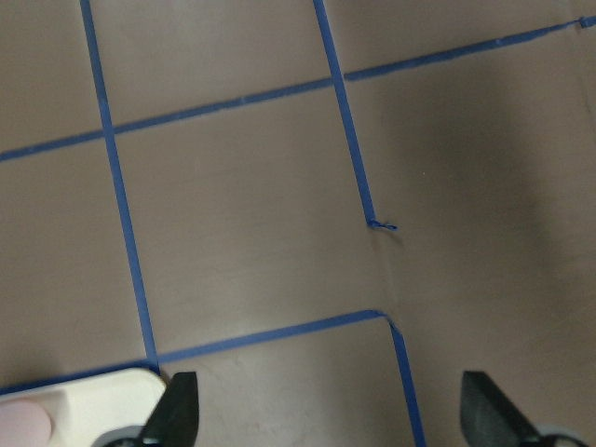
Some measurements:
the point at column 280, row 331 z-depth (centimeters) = 44
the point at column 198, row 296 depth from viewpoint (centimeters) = 44
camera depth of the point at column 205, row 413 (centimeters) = 44
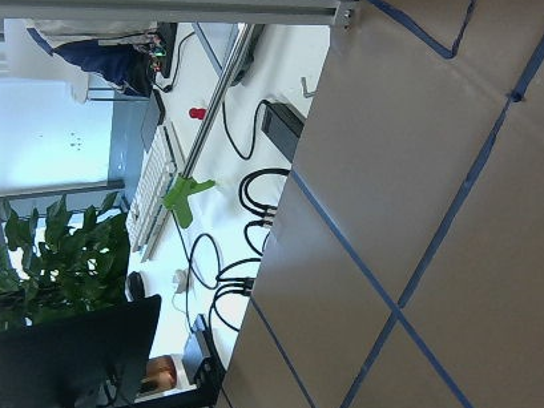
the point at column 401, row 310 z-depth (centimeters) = 63
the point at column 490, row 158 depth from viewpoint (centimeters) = 50
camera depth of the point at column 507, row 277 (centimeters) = 50
